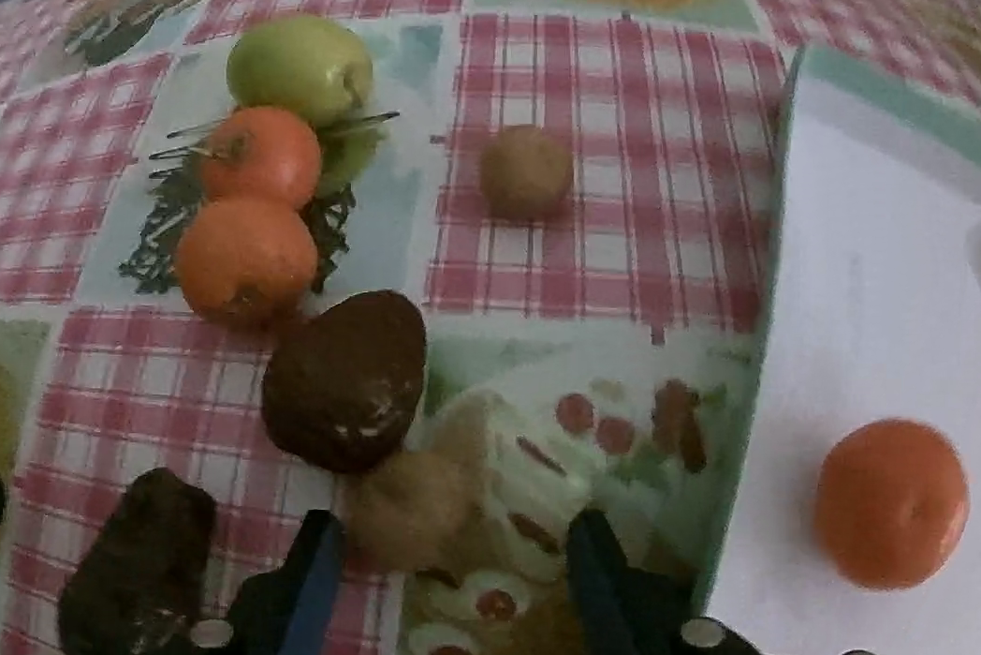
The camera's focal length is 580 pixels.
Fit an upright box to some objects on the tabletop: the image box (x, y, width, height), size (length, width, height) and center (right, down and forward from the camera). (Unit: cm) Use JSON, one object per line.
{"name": "round brown fruit", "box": [480, 125, 94, 95], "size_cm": [2.3, 2.0, 2.0], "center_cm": [1.1, -4.0, 15.3]}

